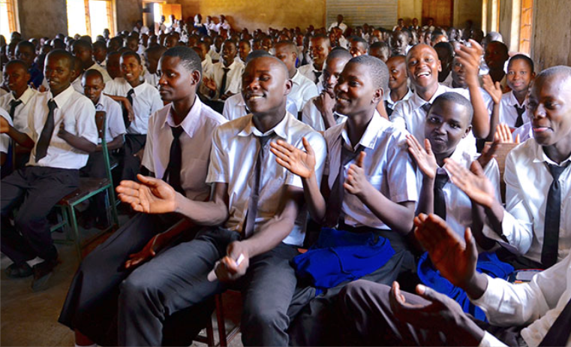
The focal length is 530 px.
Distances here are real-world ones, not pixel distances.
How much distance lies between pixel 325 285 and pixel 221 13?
18234 mm

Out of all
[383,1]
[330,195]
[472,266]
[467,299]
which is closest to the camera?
[472,266]

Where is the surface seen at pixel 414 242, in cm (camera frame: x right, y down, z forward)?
(51, 27, 210)

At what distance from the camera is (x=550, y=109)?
1.98 m

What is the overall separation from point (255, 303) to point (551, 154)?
1265 mm

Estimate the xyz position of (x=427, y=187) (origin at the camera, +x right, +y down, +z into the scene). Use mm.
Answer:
(548, 54, 2055)

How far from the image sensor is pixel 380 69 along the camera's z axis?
7.97 ft

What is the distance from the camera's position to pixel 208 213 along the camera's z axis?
219 centimetres

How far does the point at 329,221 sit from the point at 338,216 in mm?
39

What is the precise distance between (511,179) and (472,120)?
33.5 inches

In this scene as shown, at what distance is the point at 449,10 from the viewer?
17.5 metres

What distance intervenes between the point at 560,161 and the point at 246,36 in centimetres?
818

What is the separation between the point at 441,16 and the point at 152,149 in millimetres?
16946

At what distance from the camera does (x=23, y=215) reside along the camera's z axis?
3006 millimetres

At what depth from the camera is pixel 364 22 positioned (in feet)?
60.0

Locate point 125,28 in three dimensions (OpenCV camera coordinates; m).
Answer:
(-4.85, -4.40, 16.12)

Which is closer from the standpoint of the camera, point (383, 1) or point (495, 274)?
point (495, 274)

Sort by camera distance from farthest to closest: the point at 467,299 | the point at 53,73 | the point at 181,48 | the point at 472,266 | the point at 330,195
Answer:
the point at 53,73 → the point at 181,48 → the point at 330,195 → the point at 467,299 → the point at 472,266

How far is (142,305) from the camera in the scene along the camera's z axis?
6.25 feet

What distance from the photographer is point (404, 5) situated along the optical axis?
17984 millimetres

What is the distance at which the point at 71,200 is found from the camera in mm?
3166

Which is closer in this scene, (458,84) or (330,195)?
(330,195)
